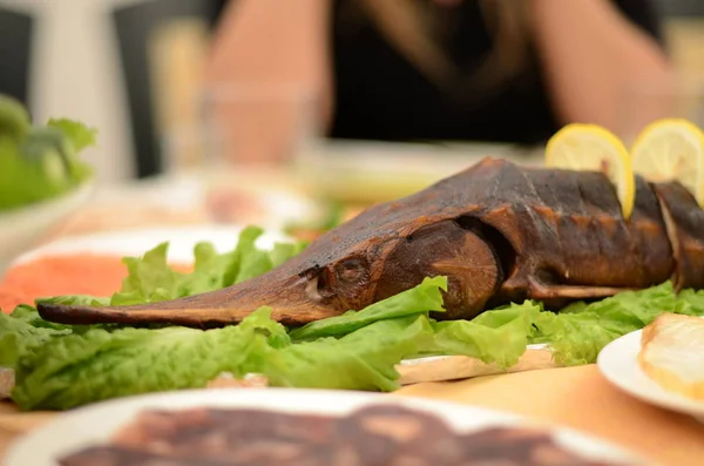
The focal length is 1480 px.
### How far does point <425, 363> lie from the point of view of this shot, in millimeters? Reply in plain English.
Point <425, 363> appears at a camera distance of 672 mm.

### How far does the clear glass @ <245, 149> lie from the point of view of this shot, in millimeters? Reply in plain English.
The clear glass @ <245, 149> appears at a camera distance of 1270 mm.

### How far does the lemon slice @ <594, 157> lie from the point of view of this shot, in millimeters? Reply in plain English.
The lemon slice @ <594, 157> appears at a camera distance of 801 mm.

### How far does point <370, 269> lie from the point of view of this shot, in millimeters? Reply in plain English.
Point <370, 269> appears at a camera distance of 702 mm.

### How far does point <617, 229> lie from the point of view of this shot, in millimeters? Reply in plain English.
Point <617, 229> appears at a camera distance of 762 mm.

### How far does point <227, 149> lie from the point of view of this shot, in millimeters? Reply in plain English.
Point <227, 149> appears at a camera distance of 1223 mm.

